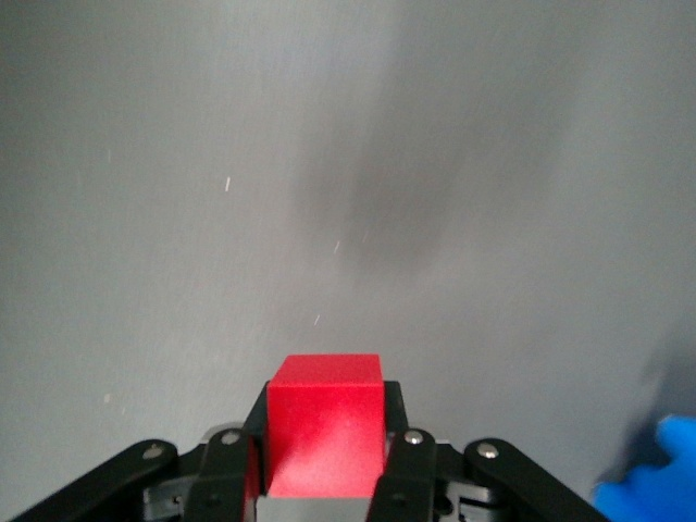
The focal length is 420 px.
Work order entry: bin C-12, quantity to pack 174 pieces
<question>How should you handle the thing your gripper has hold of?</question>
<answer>Keep a steady, gentle grip.</answer>
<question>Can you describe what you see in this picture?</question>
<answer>A black gripper holds a red cube in front of a plain grey surface, with part of a bright blue object at the lower right edge.</answer>
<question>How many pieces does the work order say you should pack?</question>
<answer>The work order says to pack 174 pieces.</answer>
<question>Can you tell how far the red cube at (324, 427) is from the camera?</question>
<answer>About 125 millimeters</answer>
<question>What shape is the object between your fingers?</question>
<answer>A cube.</answer>
